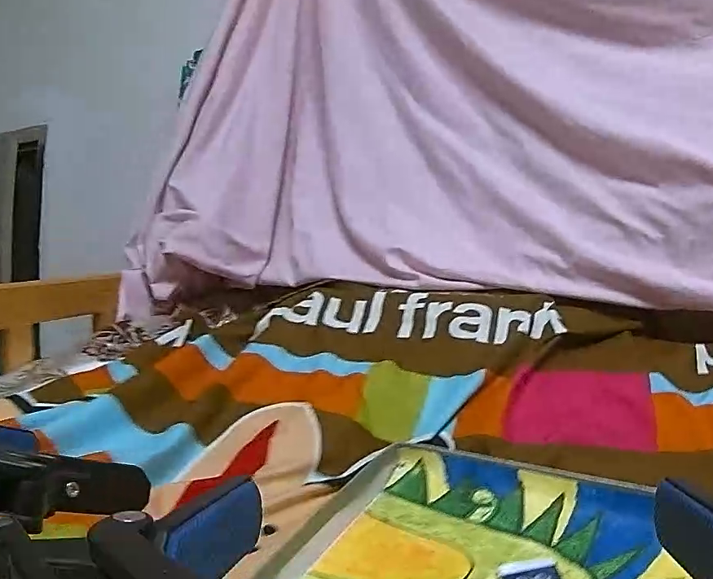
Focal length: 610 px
point (41,172) depth from viewpoint = 146.7 cm.
distance from camera to point (319,371) = 64.0 cm.
point (671,392)-point (614,107) closer to camera = Point (671,392).
